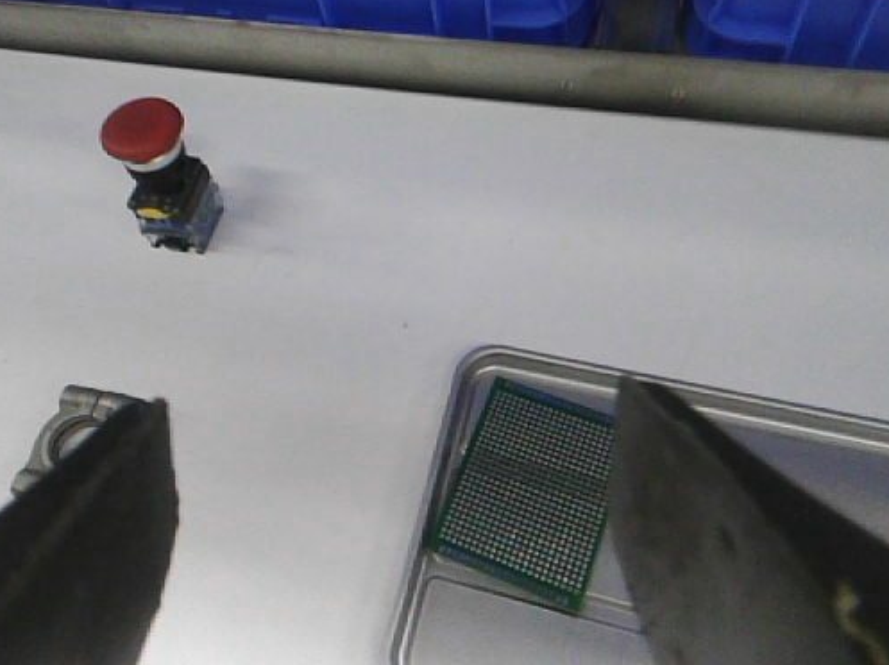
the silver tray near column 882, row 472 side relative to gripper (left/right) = right
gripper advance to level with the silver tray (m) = 0.184
